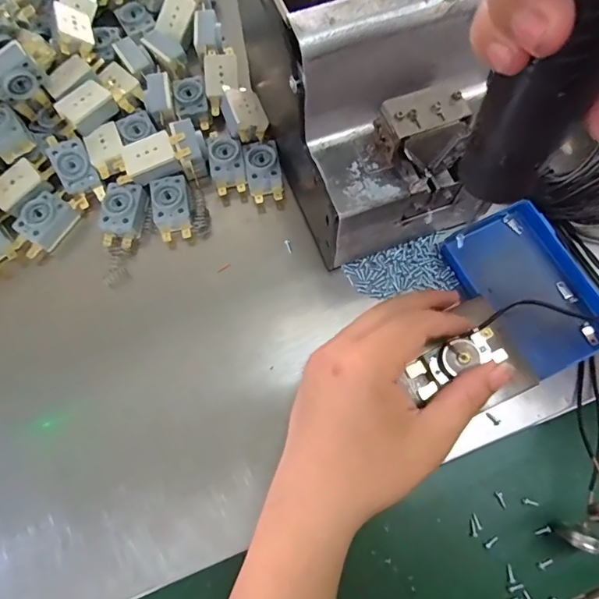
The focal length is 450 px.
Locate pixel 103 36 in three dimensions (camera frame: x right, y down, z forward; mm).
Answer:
(-168, -225, 381)

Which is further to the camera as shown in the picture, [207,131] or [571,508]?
[207,131]

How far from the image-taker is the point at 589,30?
127 millimetres

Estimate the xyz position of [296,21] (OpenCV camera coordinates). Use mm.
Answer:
(-1, -133, 212)

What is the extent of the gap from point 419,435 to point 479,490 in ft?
0.336

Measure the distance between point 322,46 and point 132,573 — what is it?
1.009ft

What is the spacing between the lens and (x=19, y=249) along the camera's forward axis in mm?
333

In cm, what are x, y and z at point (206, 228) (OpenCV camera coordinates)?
(-7.0, -5.3, 33.6)

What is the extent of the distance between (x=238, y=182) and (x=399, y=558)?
0.284 metres

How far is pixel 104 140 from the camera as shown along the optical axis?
1.125 ft

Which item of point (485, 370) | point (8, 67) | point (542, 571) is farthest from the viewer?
point (8, 67)

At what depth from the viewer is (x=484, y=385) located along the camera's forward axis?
236 millimetres

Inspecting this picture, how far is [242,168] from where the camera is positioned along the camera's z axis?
33.8 cm

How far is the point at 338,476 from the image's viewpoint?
219mm

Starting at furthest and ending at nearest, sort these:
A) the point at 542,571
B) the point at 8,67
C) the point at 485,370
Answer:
the point at 8,67, the point at 542,571, the point at 485,370

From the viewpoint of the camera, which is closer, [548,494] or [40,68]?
[548,494]

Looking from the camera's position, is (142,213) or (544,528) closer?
(544,528)

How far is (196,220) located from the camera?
0.335m

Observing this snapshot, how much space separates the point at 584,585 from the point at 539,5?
12.72 inches

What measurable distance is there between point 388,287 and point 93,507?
0.787 ft

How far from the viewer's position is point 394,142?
24.4cm

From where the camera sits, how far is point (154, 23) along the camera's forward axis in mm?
387

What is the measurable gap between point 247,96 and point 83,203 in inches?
6.04
